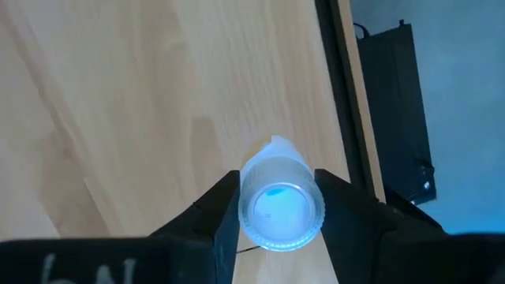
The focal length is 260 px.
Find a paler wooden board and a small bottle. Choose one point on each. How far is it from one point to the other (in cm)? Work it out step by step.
Paler wooden board: at (151, 83), depth ≈ 17.9 cm
Small bottle: at (281, 202), depth ≈ 9.1 cm
Offset across the image ≈ 10.2 cm
Depth offset = 17.9 − 9.1 = 8.8 cm
Distance = √(offset across the image² + depth offset²) = √(10.2² + 8.8²) = 13.5 cm
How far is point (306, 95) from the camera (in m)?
0.185
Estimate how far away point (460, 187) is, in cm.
119.4
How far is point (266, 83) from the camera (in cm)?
18.2
